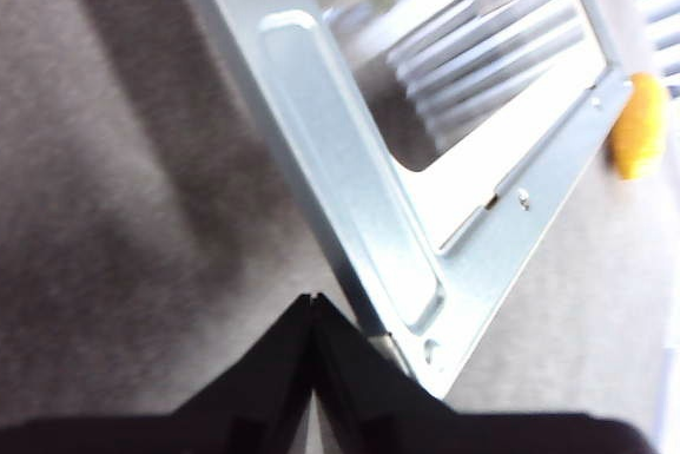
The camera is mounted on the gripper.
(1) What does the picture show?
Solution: A dark gripper points at the corner of a shiny silver frame on a grey surface, with a blurry orange-yellow object nearby.
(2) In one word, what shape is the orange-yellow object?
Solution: Oblong
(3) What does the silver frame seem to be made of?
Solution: Sheet metal
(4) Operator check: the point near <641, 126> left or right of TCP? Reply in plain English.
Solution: In this image, the point near <641, 126> sits on the gripper's right.
